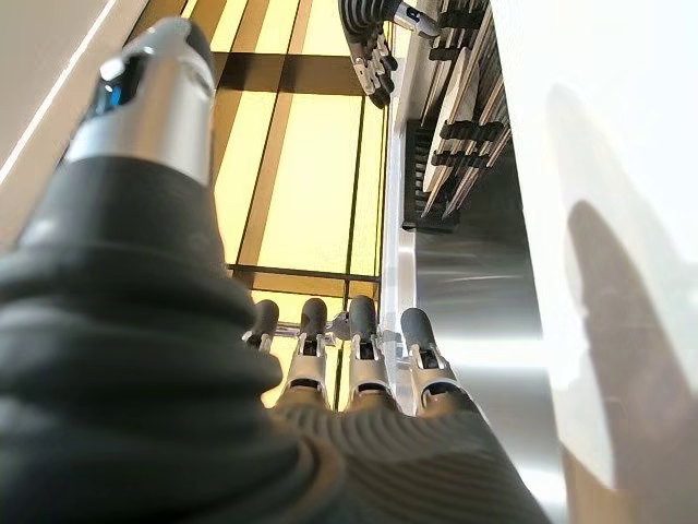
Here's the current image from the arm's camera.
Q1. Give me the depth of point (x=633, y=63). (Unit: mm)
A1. 79 mm.

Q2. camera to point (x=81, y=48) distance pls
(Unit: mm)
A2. 833 mm.

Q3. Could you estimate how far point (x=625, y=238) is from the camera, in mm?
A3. 77 mm.

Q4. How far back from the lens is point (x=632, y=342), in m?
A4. 0.072 m.

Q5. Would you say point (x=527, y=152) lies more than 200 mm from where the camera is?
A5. No.

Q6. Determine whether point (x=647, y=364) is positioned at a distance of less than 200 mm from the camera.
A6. Yes.

